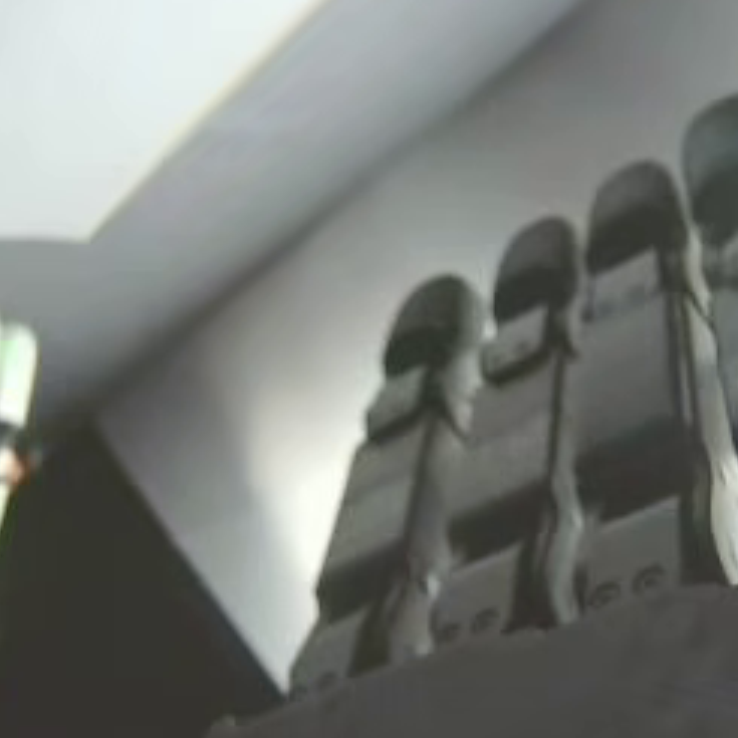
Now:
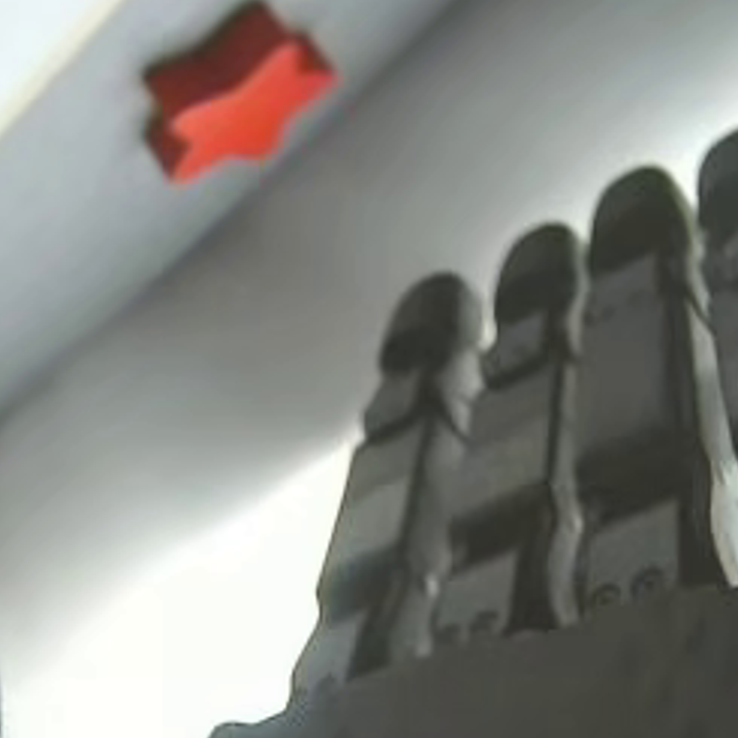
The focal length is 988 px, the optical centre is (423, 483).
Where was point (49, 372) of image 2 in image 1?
[373, 171]
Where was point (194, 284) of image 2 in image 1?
[526, 83]
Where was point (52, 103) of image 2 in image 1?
out of view
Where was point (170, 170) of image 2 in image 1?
out of view
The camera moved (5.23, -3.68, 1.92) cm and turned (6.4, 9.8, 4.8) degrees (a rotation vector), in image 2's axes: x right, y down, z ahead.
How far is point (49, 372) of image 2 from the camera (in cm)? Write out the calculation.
Match in image 1: (373, 171)
Lens distortion: small
With the camera's turn undone = (373, 171) rotated by (-6.4, -9.8, -4.8) degrees = (183, 295)
Disparity in x = 183 - 49 = 134 px
Pixels from centre = 183 - 423 = -240 px
Depth = (focal length * move right - pixels from centre * move ahead) / disparity = (988 * 5.23 - (-240) * 1.92) / 134 = (5167.24 - (-460.8)) / 134 = 5628.04 / 134 = 42.0 cm
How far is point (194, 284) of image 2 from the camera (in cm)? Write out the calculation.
Match in image 1: (526, 83)
Lens distortion: small
With the camera's turn undone = (526, 83) rotated by (-6.4, -9.8, -4.8) degrees = (328, 207)
Disparity in x = 328 - 194 = 134 px
Pixels from centre = 328 - 423 = -95 px
Depth = (focal length * move right - pixels from centre * move ahead) / disparity = (988 * 5.23 - (-95) * 1.92) / 134 = (5167.24 - (-182.4)) / 134 = 5349.64 / 134 = 39.9 cm
